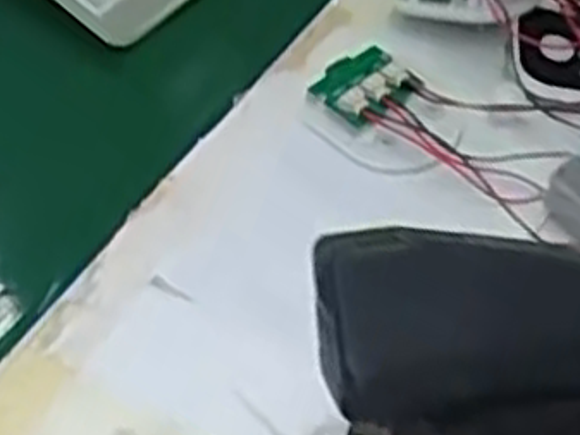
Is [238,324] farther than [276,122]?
No

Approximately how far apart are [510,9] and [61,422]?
0.734 feet

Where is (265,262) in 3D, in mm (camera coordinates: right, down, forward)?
(-8, 15, 389)

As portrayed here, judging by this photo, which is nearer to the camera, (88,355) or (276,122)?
(88,355)

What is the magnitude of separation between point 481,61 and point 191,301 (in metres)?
0.14

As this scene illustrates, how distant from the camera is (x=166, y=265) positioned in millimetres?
393

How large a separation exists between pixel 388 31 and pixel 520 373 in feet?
0.95

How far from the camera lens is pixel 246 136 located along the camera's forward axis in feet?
1.42

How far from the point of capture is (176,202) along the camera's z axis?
41.4 centimetres

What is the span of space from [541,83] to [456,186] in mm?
55

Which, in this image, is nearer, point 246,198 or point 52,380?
point 52,380

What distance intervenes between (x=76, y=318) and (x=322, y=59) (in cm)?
14.2

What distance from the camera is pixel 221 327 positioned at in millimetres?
375

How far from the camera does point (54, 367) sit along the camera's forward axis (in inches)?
14.81

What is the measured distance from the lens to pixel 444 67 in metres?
0.44

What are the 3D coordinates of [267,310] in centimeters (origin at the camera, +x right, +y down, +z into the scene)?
(-0.7, 3.0, 37.4)

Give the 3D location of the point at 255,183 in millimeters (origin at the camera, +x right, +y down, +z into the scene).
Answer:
(-12, -12, 417)

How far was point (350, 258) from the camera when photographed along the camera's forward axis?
0.644 ft

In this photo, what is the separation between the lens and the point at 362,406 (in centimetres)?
18.6

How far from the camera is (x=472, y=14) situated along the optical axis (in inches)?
17.55

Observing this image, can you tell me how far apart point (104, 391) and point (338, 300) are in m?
0.19
